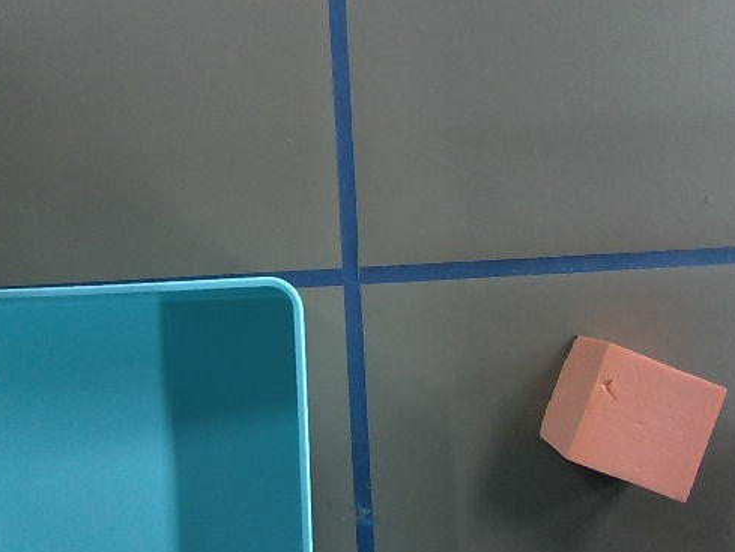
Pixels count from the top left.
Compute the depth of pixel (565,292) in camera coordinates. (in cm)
The depth is 40.0 cm.
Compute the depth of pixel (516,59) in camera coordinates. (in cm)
The depth is 40.0 cm.
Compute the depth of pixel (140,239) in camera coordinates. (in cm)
The depth is 39.7 cm.
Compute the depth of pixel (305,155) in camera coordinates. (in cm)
The depth is 39.9 cm.
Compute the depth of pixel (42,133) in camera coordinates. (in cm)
The depth is 39.7 cm.
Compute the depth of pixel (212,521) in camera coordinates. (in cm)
The depth is 39.6 cm.
